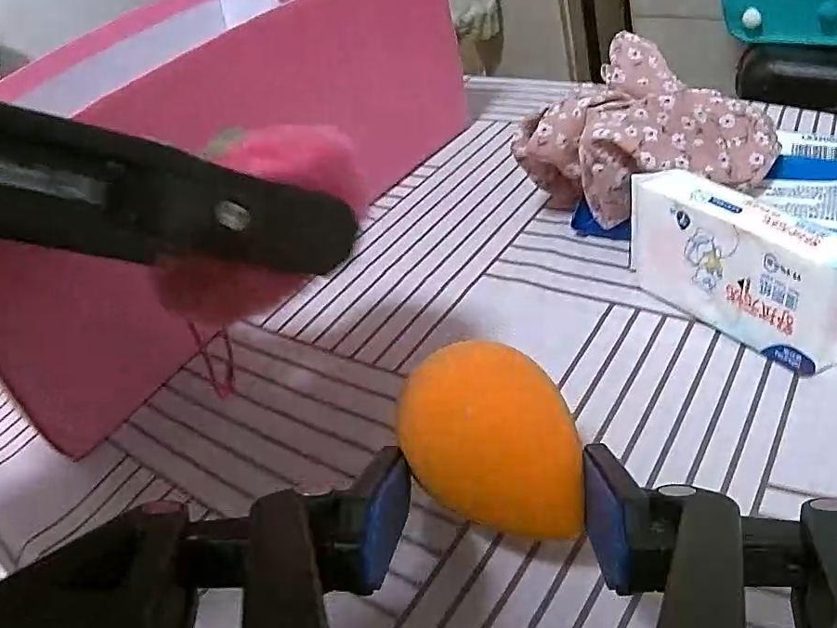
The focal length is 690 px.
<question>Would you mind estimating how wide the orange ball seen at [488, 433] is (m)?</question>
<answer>0.037 m</answer>
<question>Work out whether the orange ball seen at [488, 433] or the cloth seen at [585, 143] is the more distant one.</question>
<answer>The cloth</answer>
